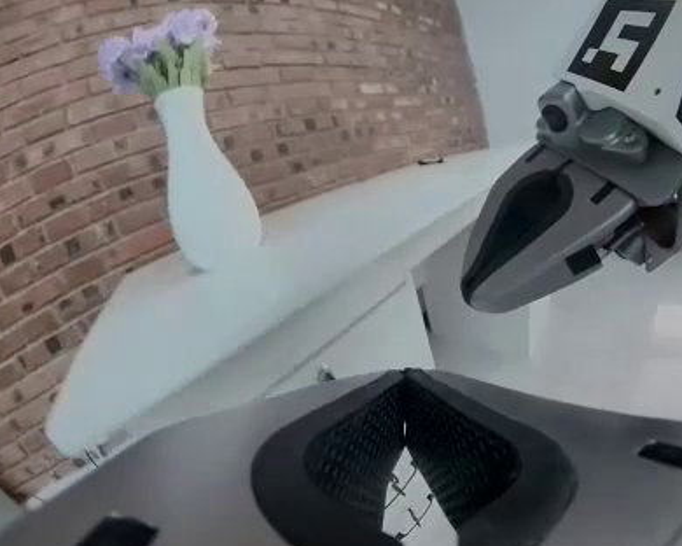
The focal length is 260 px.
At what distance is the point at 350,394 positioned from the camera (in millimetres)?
97

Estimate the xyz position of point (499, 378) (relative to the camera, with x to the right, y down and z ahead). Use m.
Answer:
(0.543, 0.400, 0.819)

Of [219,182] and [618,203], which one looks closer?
[618,203]

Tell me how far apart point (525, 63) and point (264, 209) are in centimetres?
172.5

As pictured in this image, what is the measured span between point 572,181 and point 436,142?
1292 millimetres

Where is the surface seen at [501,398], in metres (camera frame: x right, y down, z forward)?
(0.052, 0.045, 0.077)

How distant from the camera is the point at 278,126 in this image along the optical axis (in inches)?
30.48

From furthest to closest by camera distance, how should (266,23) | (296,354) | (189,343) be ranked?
(266,23) → (296,354) → (189,343)

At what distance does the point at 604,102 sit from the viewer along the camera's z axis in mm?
75

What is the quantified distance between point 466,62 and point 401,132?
2.959ft

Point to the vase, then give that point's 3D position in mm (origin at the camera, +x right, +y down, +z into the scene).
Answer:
(205, 198), at (-160, -81, 297)

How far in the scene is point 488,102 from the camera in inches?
53.01

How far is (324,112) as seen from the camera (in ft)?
2.767

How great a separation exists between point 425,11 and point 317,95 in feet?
3.226

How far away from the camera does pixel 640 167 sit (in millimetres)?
68

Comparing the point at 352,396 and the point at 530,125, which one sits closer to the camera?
the point at 352,396

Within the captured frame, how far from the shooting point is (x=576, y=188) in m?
0.101

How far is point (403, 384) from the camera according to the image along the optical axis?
10.5 cm

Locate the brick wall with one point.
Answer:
(23, 48)
